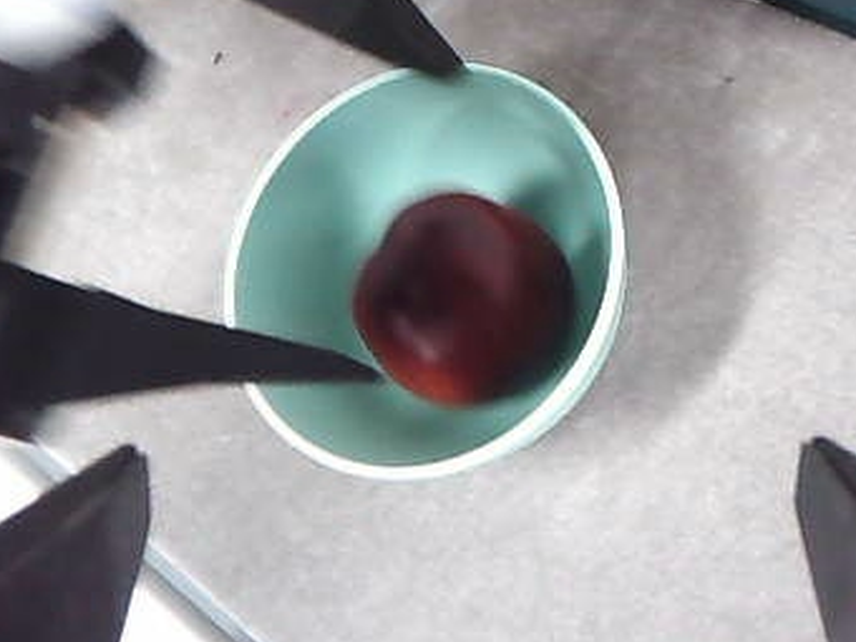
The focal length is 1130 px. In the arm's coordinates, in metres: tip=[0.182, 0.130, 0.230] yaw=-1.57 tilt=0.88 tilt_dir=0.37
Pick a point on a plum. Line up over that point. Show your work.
Plum: pixel (464, 298)
Going straight down, the gripper lands at: (790, 632)
Error right in the picture ≈ -0.064 m
Error up in the picture ≈ 0.078 m
Picture right, in the arm's axes = (cos(yaw), sin(yaw)) = (cos(-1.57), sin(-1.57)) = (0.001, -1.000)
Picture up, in the arm's axes = (-sin(yaw), cos(yaw)) = (1.000, 0.001)
Move = error right × picture right + error up × picture up = -0.064 × (0.001, -1.000) + 0.078 × (1.000, 0.001) = (0.078, 0.064) m
Target = tip + move = (0.182, 0.130) + (0.078, 0.064) = (0.260, 0.194) m
Distance to move = √(0.078² + 0.064²) = 0.101 m
Already lined up (within 0.02 m)? 0.101 ≥ 0.02, so no
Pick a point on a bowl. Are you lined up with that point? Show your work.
Bowl: pixel (310, 180)
Going straight down, the gripper lands at: (790, 632)
Error right in the picture ≈ -0.122 m
Error up in the picture ≈ 0.129 m
Picture right, in the arm's axes = (cos(yaw), sin(yaw)) = (cos(-1.57), sin(-1.57)) = (0.001, -1.000)
Picture up, in the arm's axes = (-sin(yaw), cos(yaw)) = (1.000, 0.001)
Move = error right × picture right + error up × picture up = -0.122 × (0.001, -1.000) + 0.129 × (1.000, 0.001) = (0.129, 0.122) m
Target = tip + move = (0.182, 0.130) + (0.129, 0.122) = (0.311, 0.252) m
Distance to move = √(0.129² + 0.122²) = 0.178 m
Lined up (within 0.02 m)? 0.178 ≥ 0.02, so no
